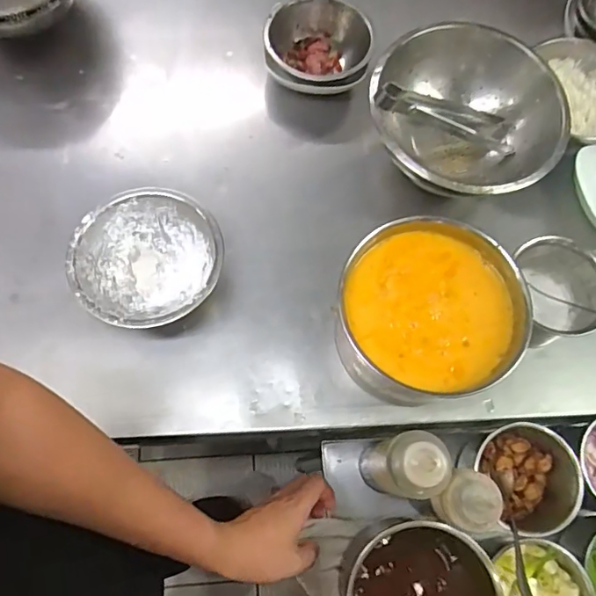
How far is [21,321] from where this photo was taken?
645mm

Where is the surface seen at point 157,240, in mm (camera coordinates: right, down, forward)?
(-179, -73, 656)

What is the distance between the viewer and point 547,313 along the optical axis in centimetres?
64.4

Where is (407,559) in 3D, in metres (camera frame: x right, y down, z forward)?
(0.117, 0.281, 0.552)

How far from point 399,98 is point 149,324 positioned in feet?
1.29

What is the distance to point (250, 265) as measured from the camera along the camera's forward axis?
66.6 centimetres

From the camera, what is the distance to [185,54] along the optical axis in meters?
0.78

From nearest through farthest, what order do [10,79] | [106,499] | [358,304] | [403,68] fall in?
[106,499] → [358,304] → [403,68] → [10,79]

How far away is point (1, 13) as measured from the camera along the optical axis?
0.69 meters

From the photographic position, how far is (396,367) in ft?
1.74

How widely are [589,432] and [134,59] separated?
0.80 metres

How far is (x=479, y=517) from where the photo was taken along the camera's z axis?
48.8 cm

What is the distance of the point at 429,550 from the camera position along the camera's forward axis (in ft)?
1.81

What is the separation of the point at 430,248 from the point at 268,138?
29.6 cm

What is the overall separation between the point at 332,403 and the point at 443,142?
375 mm

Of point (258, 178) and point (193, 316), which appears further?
point (258, 178)

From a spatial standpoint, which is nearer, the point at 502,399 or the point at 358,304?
the point at 358,304

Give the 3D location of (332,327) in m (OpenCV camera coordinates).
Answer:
(0.043, 0.036, 0.633)

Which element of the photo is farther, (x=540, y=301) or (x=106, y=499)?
(x=540, y=301)

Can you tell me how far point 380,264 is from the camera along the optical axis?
1.847 ft

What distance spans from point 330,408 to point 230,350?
0.14 meters

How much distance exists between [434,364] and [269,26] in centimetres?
53.0

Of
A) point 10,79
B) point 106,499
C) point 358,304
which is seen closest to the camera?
point 106,499
